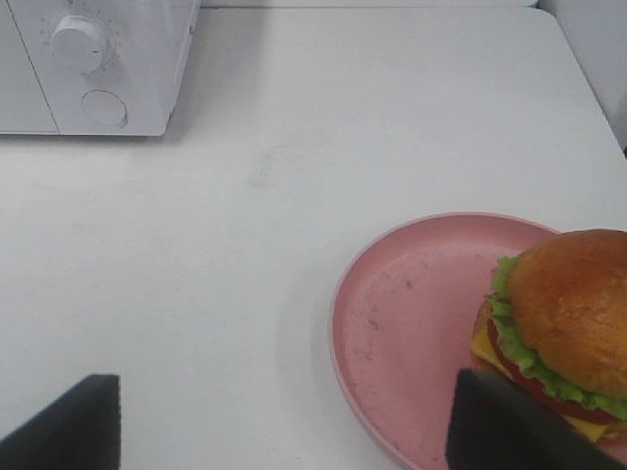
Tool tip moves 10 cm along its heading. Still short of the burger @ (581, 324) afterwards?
Yes
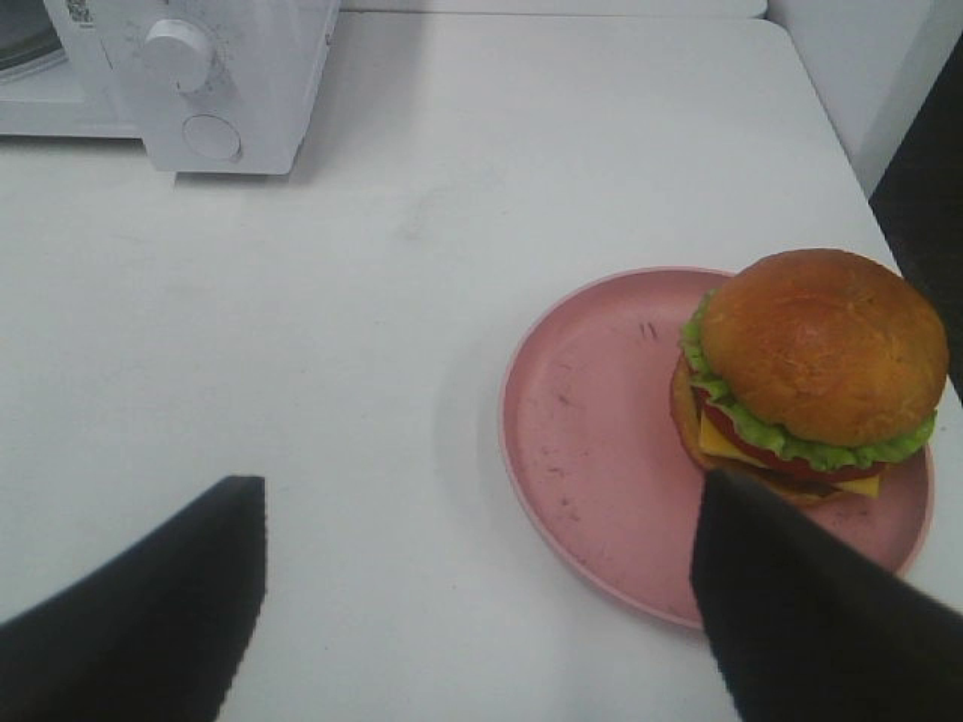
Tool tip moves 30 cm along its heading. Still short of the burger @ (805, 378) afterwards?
No
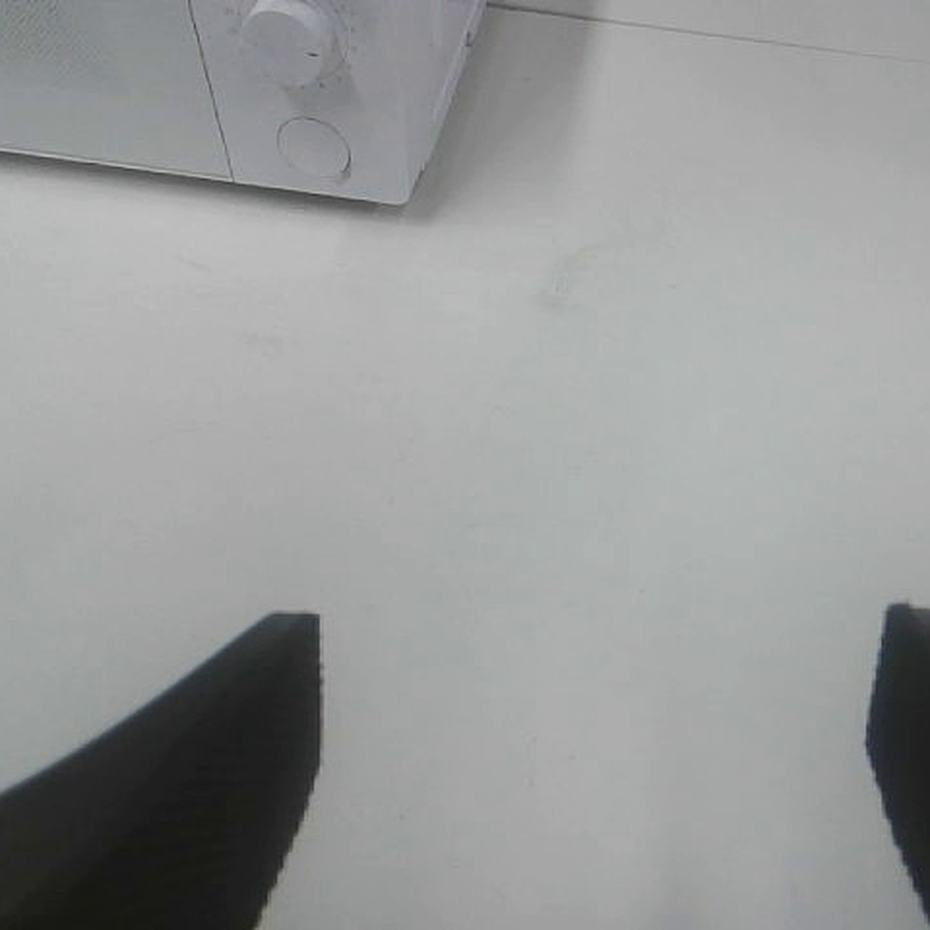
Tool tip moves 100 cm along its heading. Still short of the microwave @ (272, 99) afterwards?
No
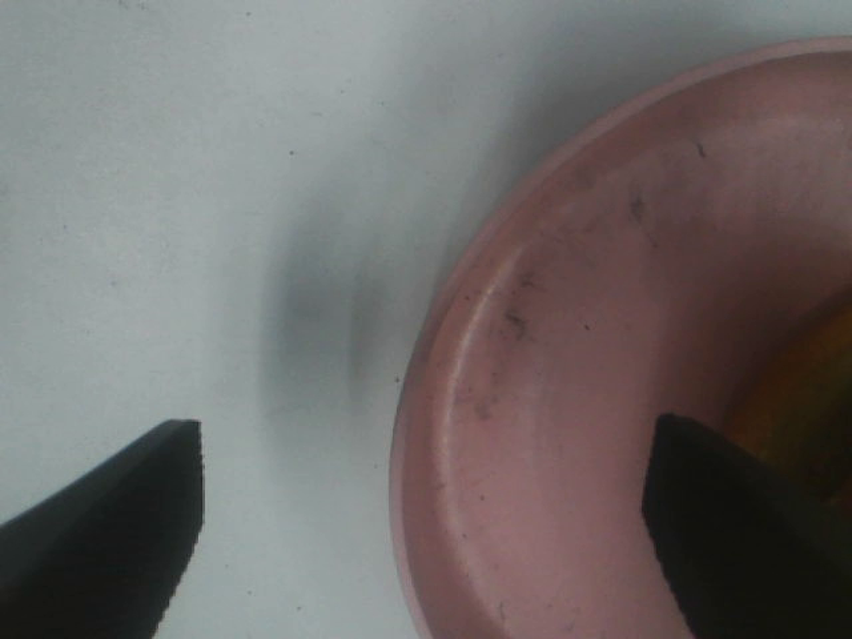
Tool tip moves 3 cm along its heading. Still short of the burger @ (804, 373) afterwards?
Yes
